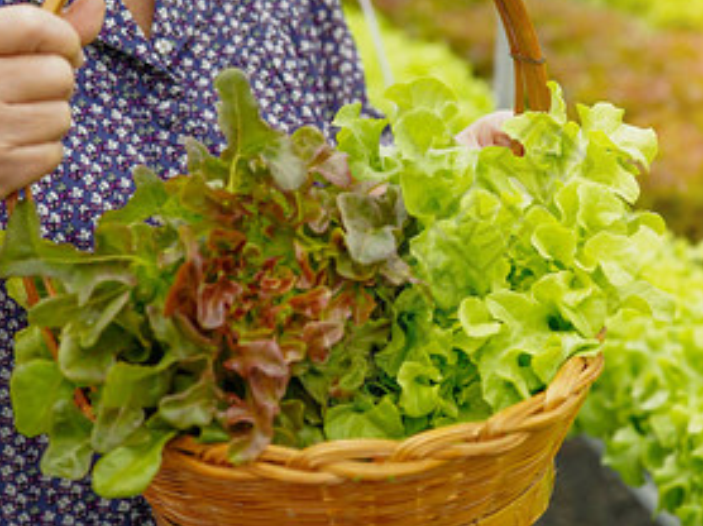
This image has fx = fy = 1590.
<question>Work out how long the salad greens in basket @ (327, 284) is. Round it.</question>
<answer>About 15 inches.</answer>
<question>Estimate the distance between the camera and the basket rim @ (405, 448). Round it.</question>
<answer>It's 34 inches away.</answer>
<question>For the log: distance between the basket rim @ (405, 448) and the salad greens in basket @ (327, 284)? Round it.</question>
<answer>Straight line: 5 inches.</answer>
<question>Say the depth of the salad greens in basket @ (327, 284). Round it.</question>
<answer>37 inches, roughly.</answer>
